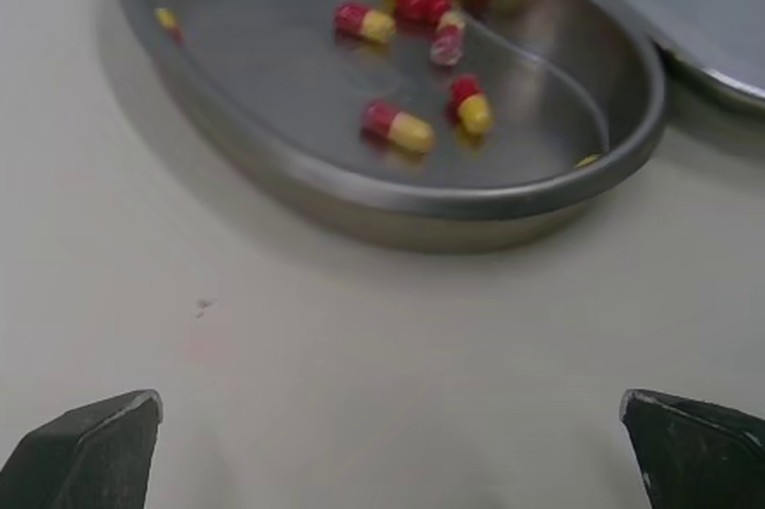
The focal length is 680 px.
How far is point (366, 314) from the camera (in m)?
0.144
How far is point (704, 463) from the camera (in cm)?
8.2
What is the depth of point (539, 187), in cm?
12.9
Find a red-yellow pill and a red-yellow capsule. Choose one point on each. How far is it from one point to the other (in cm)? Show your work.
Red-yellow pill: pixel (469, 103), depth ≈ 17.6 cm
Red-yellow capsule: pixel (397, 125), depth ≈ 17.0 cm
Offset in the image plane ≈ 2.1 cm
Depth offset = 17.6 - 17.0 = 0.6 cm
Straight-line distance = √(offset in the image plane² + depth offset²) = √(2.1² + 0.6²) = 2.2 cm
